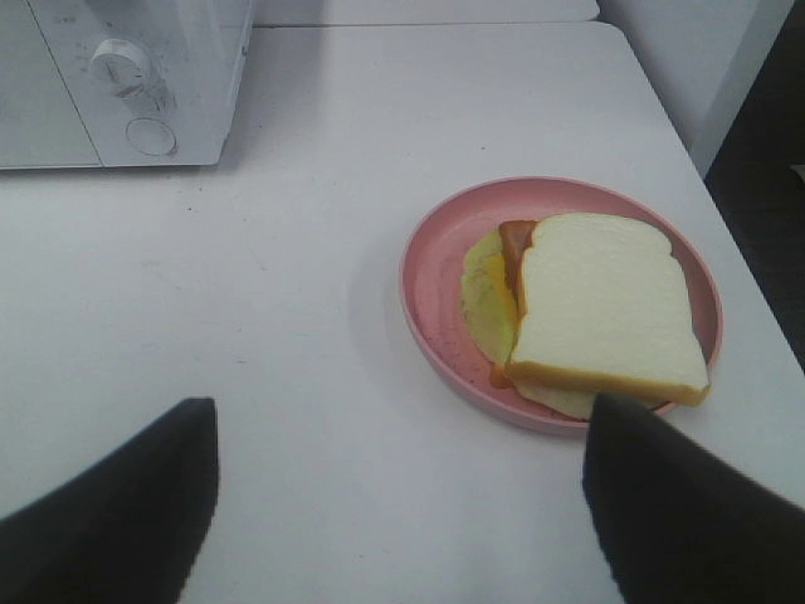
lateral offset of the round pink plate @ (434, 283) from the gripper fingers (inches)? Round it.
1 inch to the right

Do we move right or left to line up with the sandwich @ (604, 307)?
Right

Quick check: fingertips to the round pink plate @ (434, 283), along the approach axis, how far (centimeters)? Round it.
Approximately 31 centimeters

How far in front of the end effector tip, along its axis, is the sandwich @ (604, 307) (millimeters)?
Approximately 240 millimeters

